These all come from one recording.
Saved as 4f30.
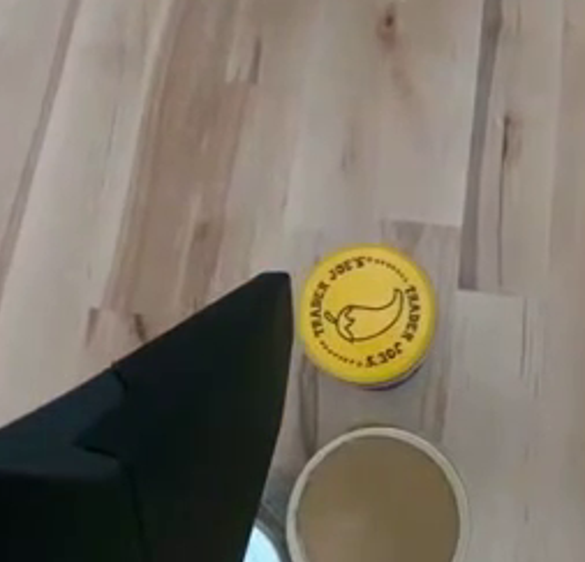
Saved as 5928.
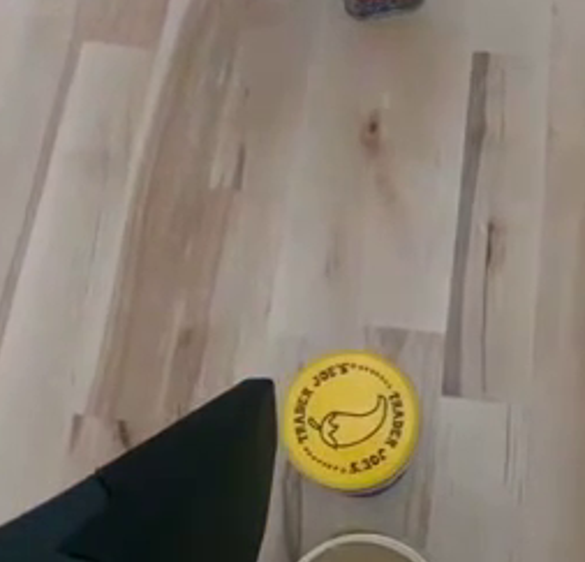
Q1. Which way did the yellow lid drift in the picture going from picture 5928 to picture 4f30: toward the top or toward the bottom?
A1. toward the top

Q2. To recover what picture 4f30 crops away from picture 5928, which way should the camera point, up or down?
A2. up

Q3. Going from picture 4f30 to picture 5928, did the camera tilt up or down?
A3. up

